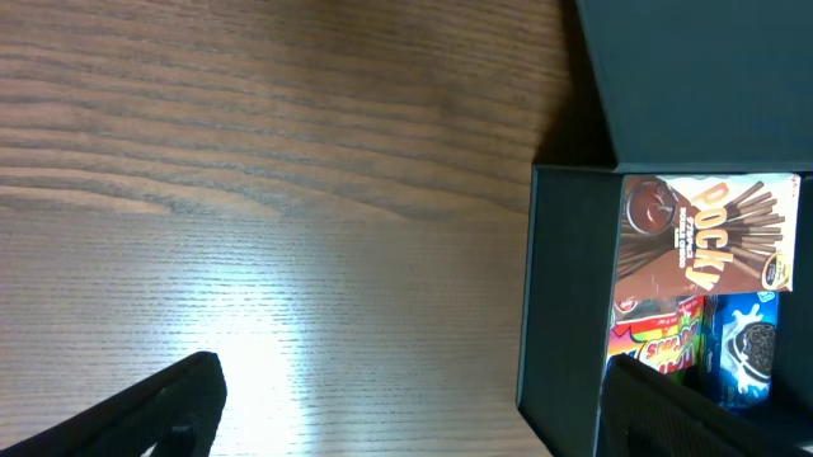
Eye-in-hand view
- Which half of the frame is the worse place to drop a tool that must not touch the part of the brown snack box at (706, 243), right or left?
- Right
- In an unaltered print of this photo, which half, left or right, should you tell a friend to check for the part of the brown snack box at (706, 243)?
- Right
